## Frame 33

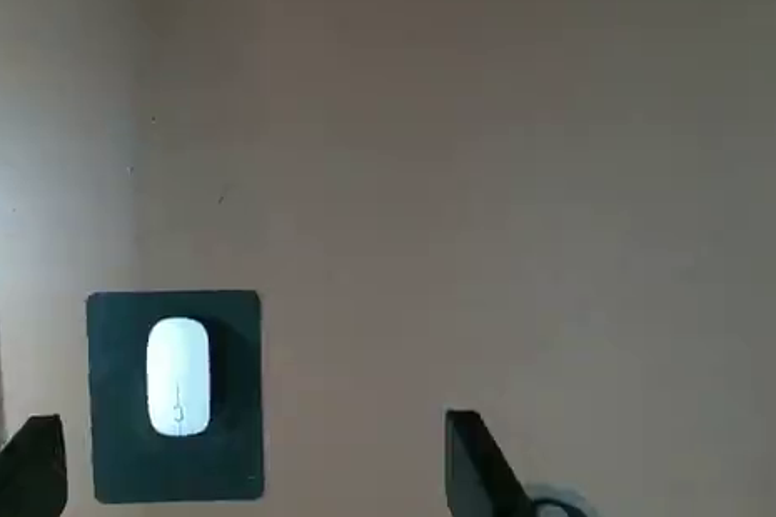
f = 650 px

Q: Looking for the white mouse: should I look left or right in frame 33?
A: Left
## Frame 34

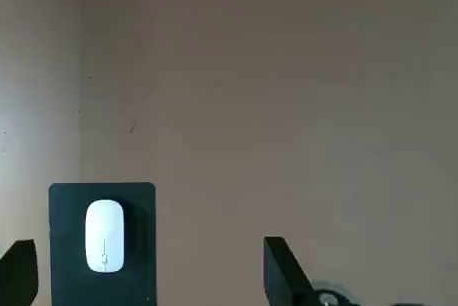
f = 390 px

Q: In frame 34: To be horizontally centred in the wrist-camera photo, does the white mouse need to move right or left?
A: Right
